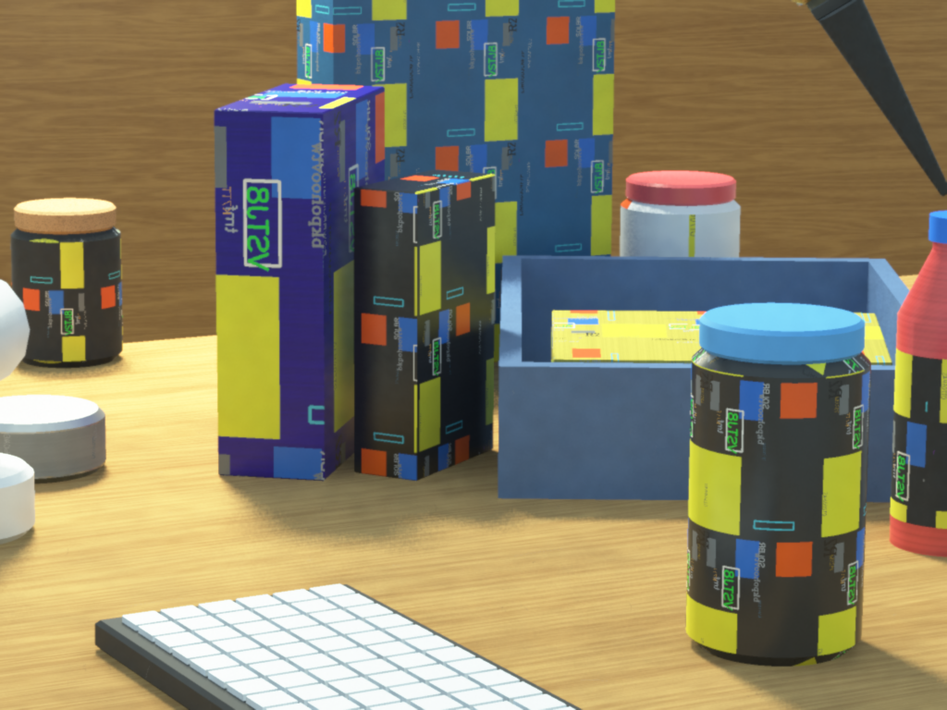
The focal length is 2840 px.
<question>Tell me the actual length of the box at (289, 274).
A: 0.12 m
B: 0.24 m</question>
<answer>B</answer>
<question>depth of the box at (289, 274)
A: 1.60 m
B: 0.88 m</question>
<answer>A</answer>
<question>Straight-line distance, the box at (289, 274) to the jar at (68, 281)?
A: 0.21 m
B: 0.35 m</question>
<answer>B</answer>
